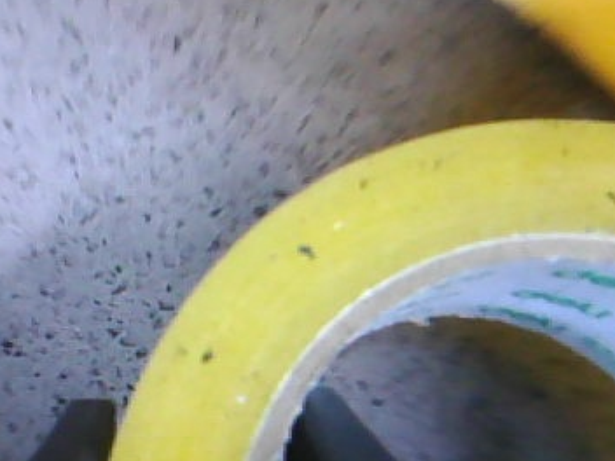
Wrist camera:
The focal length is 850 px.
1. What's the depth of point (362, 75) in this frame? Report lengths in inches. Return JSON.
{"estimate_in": 7.4}
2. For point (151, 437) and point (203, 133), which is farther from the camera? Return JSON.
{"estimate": "point (203, 133)"}
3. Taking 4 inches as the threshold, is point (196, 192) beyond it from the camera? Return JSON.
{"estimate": true}
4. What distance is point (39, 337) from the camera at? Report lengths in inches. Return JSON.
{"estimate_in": 6.7}
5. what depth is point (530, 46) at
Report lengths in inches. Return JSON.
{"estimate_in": 7.6}
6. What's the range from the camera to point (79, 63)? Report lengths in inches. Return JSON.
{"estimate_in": 7.3}
